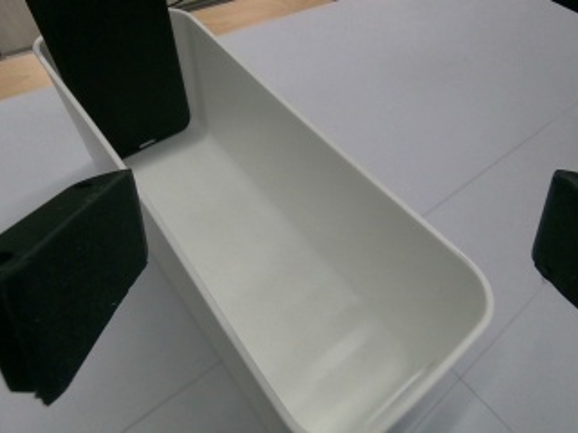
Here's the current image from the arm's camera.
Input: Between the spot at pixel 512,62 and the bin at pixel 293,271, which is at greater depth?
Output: The spot at pixel 512,62 is the farther one.
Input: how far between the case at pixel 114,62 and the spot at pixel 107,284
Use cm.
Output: Around 23.1cm.
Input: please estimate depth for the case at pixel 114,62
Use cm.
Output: Estimated at 26.3cm.
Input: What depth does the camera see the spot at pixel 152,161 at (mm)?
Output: Estimated at 309mm.
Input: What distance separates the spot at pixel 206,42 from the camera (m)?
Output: Estimated at 0.265m.
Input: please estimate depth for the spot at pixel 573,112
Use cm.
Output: It's 38.7cm away.
